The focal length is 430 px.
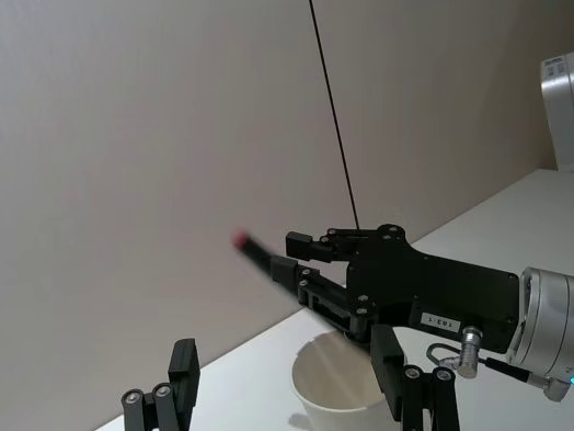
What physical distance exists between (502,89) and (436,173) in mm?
194

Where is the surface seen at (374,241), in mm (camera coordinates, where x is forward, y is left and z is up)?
(273, -54, -16)

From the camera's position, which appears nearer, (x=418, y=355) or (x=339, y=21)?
(x=418, y=355)

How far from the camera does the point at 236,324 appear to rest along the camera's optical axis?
54.4cm

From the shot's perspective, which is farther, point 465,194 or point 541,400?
point 465,194

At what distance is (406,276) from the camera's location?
0.247 meters

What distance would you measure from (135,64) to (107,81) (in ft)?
0.107

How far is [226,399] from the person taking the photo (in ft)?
1.543

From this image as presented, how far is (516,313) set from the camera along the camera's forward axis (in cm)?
22.9

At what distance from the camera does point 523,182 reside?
0.790 m

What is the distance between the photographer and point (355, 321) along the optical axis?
23.0 cm

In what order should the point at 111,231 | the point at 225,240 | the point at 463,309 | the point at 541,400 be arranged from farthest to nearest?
1. the point at 225,240
2. the point at 111,231
3. the point at 541,400
4. the point at 463,309

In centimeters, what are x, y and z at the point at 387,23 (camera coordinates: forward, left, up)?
(56.9, -13.2, 25.4)

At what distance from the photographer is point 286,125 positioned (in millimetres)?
523

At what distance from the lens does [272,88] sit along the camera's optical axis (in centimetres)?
50.2

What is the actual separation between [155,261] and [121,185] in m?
0.092

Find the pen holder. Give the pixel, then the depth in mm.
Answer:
(334, 377), 345 mm

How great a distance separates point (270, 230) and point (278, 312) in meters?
0.113
